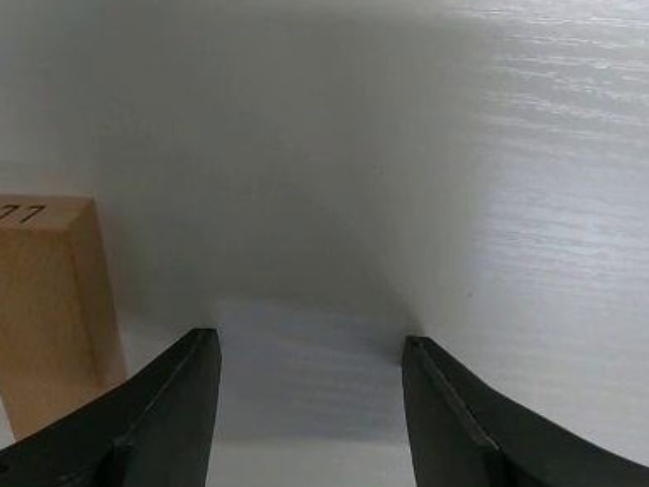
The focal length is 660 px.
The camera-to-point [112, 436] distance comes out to 8.5 centimeters.
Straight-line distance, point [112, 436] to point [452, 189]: 7.8 centimeters.
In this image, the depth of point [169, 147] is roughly 12.9 centimeters.
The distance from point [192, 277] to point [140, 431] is 6.0 centimeters.
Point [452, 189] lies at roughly 13.0 centimeters from the camera.
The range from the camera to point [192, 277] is 14.4 centimeters.
